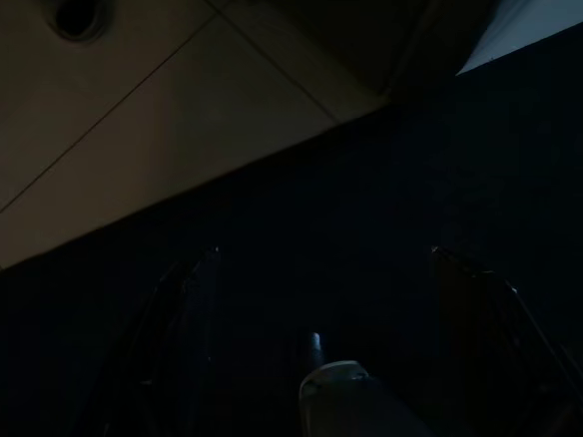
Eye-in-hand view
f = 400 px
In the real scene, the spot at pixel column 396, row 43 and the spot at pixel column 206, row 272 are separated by 558 mm, point to point.
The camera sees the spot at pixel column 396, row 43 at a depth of 562 mm.
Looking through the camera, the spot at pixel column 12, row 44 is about 787 mm away.
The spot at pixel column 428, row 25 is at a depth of 485 mm.
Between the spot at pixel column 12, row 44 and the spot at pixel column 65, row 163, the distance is 295 mm.
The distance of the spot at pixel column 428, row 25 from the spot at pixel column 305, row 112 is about 261 mm.
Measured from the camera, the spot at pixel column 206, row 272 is 100 mm away.
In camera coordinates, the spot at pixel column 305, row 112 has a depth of 698 mm.
